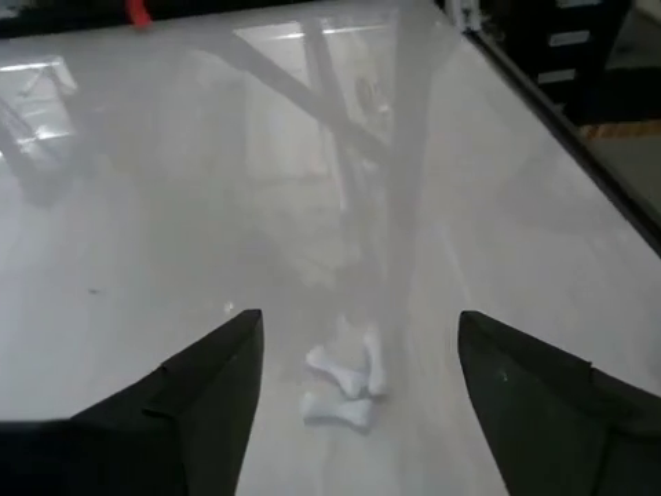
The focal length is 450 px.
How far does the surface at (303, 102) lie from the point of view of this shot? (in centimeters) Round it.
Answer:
It's about 31 cm away.
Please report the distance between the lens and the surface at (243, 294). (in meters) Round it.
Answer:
Roughly 0.20 m.
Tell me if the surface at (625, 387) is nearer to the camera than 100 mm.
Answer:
yes
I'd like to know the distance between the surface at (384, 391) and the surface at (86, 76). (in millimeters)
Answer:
The distance is about 348 mm.
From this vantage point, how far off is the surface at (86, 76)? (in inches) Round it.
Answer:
Looks like 14 in.
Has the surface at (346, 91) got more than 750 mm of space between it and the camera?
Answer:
no
